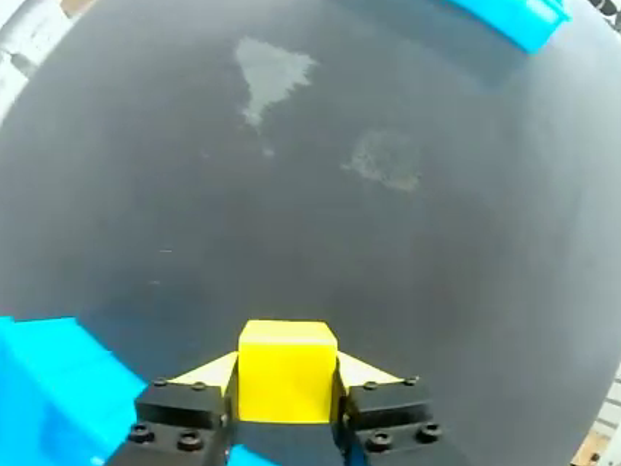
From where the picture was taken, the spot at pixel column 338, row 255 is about 17.3 centimetres away.
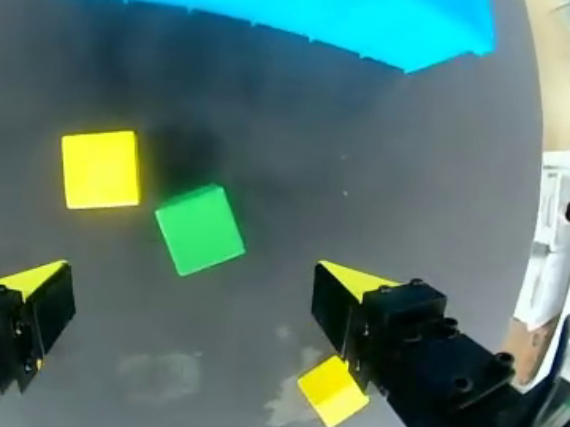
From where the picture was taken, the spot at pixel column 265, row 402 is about 18.3 centimetres away.
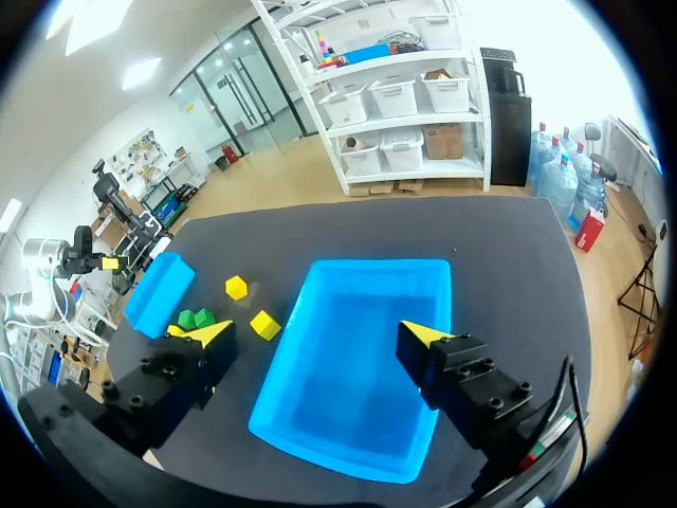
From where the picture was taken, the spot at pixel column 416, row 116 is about 111.6 centimetres away.
